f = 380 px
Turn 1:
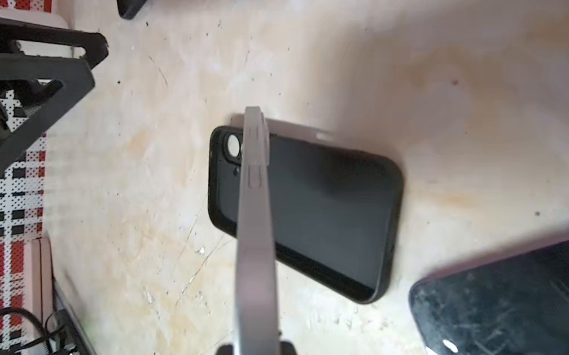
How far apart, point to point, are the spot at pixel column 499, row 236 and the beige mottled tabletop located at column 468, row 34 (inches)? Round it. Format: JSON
{"answer_in": 3}
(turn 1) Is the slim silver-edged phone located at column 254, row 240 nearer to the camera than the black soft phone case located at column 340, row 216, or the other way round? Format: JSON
{"answer": "slim silver-edged phone"}
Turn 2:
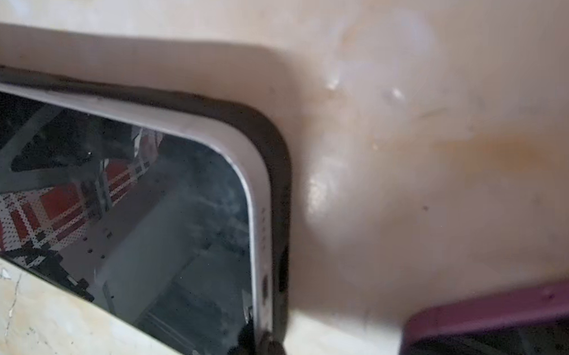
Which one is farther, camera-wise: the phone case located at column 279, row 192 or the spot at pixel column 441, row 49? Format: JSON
{"answer": "phone case located at column 279, row 192"}
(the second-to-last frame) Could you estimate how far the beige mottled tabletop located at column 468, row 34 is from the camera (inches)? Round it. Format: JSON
{"answer_in": 7}
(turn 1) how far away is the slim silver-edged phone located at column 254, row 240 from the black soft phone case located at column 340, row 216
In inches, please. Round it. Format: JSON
{"answer_in": 6}
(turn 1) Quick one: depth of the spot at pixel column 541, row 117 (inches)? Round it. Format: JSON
{"answer_in": 6}
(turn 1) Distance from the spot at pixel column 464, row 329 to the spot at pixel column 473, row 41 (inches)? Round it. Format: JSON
{"answer_in": 5}
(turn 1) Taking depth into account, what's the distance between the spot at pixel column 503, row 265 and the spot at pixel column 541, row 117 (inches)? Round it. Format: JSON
{"answer_in": 2}
